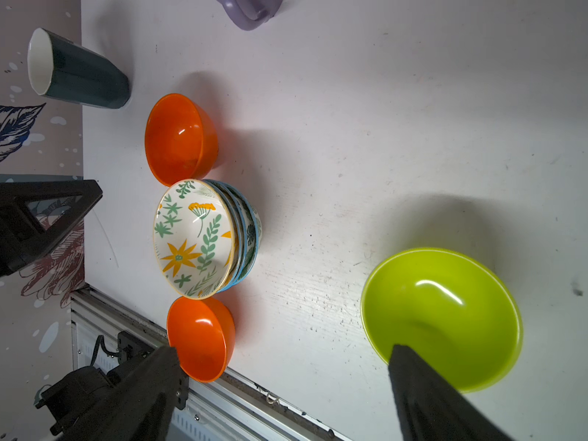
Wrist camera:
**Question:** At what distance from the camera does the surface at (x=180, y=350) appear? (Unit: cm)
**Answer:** Approximately 35.0 cm.

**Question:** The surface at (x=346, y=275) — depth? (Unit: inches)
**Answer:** About 11.3 in from the camera.

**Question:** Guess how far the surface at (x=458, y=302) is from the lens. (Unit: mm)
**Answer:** That's 232 mm.

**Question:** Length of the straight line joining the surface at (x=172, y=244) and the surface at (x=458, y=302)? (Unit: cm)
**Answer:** It comes to 30.3 cm.

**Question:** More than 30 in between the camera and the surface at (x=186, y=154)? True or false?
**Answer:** False.

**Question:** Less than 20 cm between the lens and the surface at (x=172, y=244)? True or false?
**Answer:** False.

